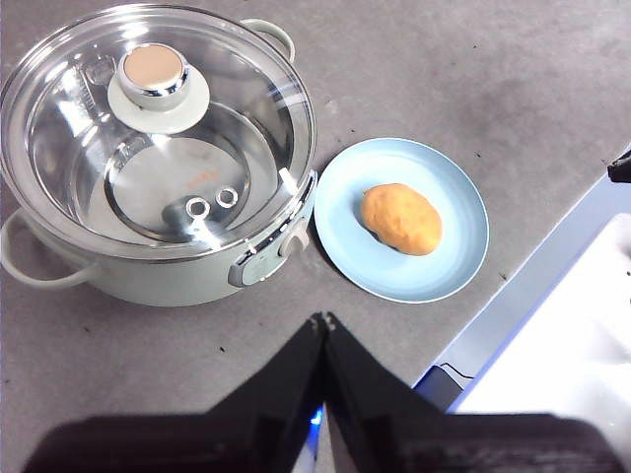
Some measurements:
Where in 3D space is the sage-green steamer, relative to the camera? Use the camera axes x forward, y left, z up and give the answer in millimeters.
341, 133, -34

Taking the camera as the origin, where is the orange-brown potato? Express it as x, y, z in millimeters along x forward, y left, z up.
459, -81, 19

